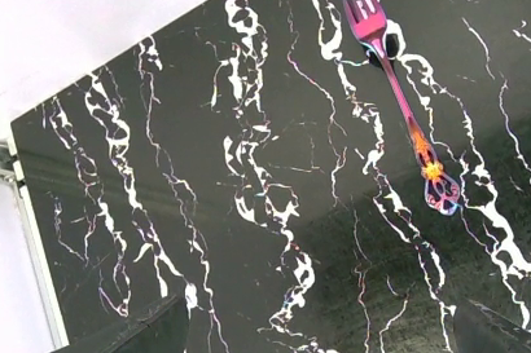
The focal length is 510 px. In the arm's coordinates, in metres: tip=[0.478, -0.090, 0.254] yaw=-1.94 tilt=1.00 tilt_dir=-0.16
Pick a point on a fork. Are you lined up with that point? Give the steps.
Fork: at (364, 9)
Going straight down, the gripper lands at: (420, 303)
Error right in the image: about -0.039 m
Error up in the image: about 0.229 m
Image right, in the arm's axes = (cos(yaw), sin(yaw)) = (cos(-1.94), sin(-1.94)) = (-0.361, -0.933)
Image up, in the arm's axes = (-sin(yaw), cos(yaw)) = (0.933, -0.361)
Move = error right * image right + error up * image up = -0.039 * (-0.361, -0.933) + 0.229 * (0.933, -0.361) = (0.228, -0.046) m
New position = tip + move = (0.478, -0.090) + (0.228, -0.046) = (0.706, -0.136) m
Distance to move = sqrt(0.228^2 + (-0.046)^2) = 0.233 m
Lined up (within 0.02 m)? 0.233 >= 0.02, so no
